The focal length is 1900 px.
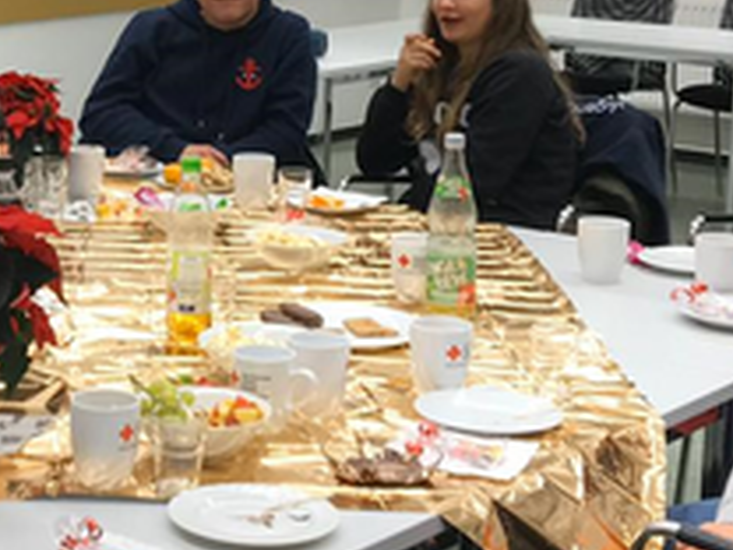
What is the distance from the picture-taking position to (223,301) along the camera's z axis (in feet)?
9.79

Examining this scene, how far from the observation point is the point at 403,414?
2485 millimetres

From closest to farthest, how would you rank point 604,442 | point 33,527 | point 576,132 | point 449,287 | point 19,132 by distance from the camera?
point 33,527, point 604,442, point 449,287, point 19,132, point 576,132

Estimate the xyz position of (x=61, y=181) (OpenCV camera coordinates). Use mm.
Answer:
(-575, -177, 3574)

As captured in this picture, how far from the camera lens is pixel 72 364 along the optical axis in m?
2.61

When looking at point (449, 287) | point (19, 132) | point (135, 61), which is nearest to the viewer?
point (449, 287)

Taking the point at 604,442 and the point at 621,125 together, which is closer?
the point at 604,442

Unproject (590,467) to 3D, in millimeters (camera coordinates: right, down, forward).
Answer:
(263, 230, 2362)

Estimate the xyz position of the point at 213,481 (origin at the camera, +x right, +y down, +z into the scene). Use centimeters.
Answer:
(-18, 24, 221)

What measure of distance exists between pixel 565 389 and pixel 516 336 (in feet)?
0.90

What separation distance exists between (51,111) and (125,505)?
159 cm

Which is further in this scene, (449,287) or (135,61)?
(135,61)

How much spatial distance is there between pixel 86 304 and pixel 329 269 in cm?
49

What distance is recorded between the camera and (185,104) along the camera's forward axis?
16.5 ft

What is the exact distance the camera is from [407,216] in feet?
12.3

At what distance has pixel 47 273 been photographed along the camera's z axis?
83.6 inches

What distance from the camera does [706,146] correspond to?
926 cm

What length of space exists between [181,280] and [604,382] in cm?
60

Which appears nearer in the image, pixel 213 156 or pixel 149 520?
pixel 149 520

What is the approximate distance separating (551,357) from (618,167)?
165 cm

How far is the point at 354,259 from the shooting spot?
3.36m

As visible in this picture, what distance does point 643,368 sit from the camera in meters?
2.80

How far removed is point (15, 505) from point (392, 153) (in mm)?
2752
